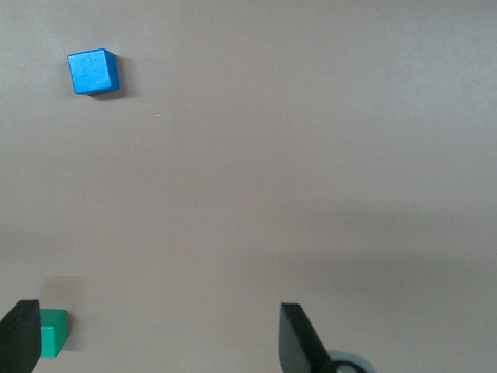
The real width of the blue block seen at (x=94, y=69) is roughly 5.7 cm.
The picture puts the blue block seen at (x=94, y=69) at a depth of 50.9 cm.
